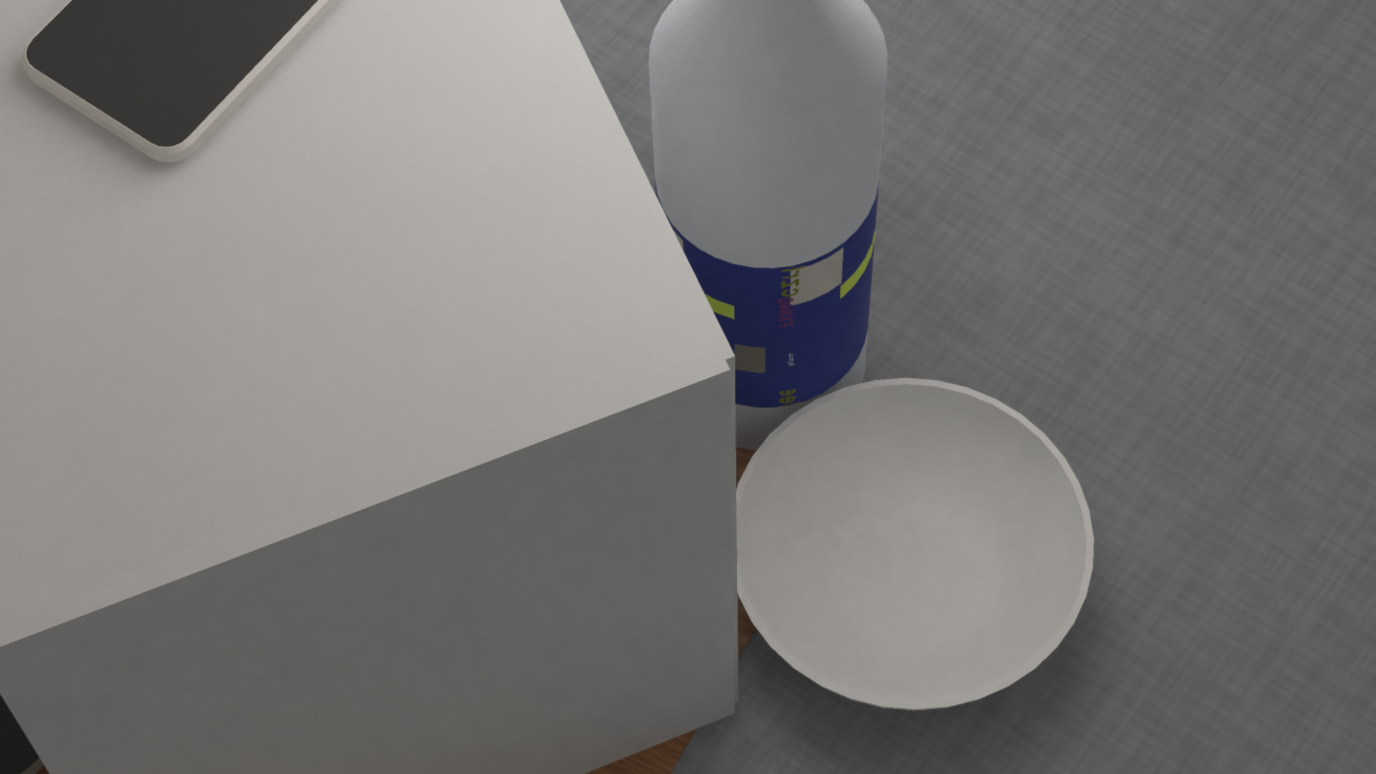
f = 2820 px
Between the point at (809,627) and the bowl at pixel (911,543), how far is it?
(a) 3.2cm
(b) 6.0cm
(b)
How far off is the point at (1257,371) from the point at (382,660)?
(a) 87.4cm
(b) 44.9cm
(b)
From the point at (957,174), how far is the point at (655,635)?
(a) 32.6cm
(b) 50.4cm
(a)
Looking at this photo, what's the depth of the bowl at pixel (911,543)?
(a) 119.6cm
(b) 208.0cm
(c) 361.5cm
(a)
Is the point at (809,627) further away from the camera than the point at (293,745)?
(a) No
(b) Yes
(b)
